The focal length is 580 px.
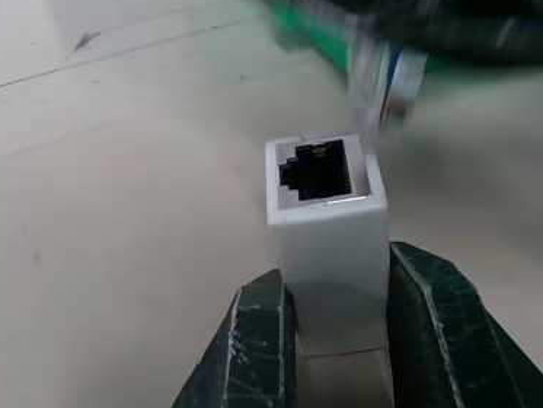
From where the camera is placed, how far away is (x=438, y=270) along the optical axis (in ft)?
0.262

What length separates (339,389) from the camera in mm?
91

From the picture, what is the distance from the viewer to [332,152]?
0.306 feet

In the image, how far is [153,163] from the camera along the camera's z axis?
0.152m

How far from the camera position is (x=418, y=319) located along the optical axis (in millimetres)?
73

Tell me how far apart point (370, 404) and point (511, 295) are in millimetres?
36

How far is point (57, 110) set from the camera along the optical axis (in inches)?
7.10

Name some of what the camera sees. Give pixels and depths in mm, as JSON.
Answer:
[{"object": "tiny white plastic coupler", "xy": [326, 223], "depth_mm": 82}]

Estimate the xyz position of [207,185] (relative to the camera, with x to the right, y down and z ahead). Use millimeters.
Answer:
(-16, -4, 142)

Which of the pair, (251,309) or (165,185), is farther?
(165,185)

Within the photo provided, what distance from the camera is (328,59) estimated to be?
181 mm

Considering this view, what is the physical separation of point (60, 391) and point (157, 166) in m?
0.066

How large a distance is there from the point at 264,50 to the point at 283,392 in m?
0.148

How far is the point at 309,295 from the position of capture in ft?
0.298

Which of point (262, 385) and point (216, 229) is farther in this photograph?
point (216, 229)

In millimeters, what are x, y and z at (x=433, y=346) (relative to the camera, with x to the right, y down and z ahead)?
(19, 17, 66)

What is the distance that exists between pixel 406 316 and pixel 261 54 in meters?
0.132

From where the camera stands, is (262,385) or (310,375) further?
(310,375)
